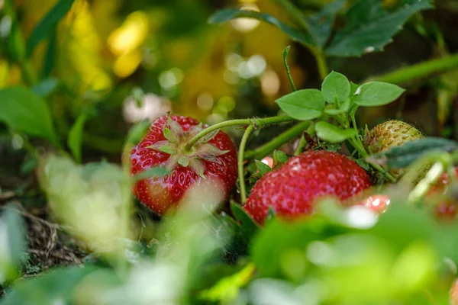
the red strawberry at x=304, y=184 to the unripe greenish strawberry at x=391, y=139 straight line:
3.6 cm
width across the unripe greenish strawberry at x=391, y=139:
1.6 cm
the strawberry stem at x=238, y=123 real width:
0.2 cm
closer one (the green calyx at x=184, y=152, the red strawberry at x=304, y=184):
the red strawberry
